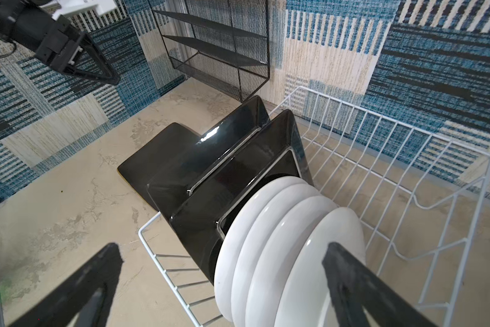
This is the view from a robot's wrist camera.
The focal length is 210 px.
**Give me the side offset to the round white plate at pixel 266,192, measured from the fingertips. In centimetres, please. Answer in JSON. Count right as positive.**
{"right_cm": 5.6}

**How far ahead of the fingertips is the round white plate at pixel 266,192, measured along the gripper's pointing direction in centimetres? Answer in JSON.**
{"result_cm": 13.8}

